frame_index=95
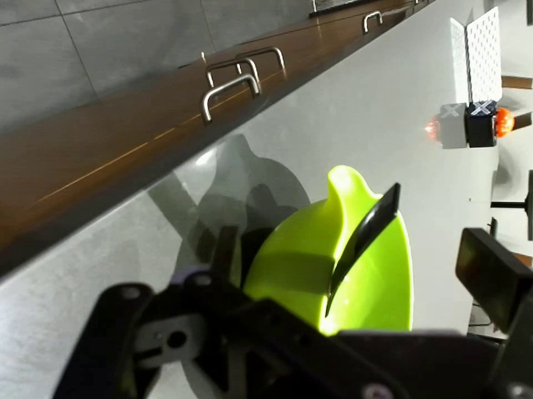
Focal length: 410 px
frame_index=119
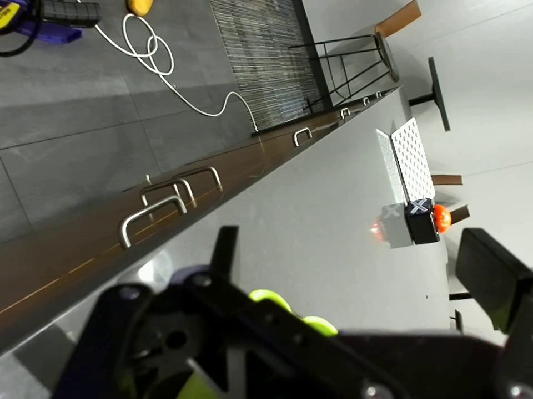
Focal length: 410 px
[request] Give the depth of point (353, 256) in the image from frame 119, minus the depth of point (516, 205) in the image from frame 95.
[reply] -280.9 centimeters
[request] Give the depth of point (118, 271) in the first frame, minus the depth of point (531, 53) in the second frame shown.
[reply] -272.6 centimeters
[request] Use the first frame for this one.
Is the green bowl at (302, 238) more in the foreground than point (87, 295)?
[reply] Nope
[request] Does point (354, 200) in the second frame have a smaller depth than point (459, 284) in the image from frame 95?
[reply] Yep
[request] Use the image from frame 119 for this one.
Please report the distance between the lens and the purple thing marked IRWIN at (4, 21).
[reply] 37.6 centimeters
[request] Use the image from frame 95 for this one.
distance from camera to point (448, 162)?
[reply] 97.1 centimeters
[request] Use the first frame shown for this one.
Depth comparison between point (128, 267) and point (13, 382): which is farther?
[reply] Point (128, 267)
